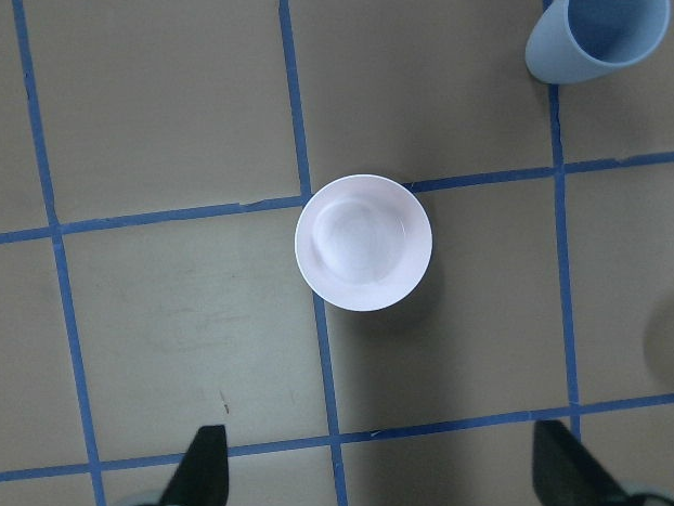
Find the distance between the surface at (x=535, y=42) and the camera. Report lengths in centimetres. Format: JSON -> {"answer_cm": 42.9}
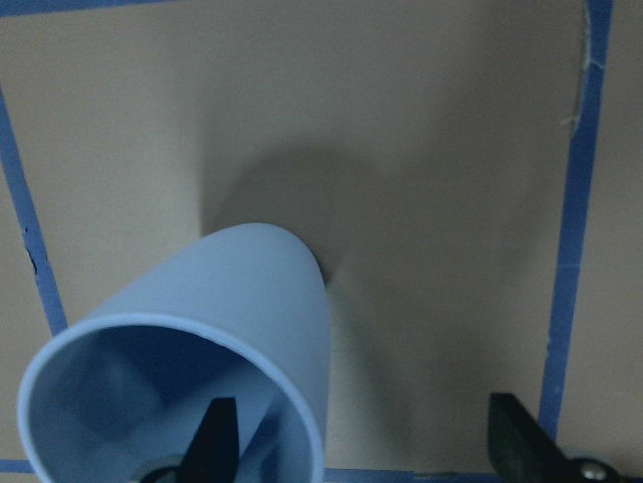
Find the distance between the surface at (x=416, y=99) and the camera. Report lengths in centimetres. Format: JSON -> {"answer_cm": 18.1}
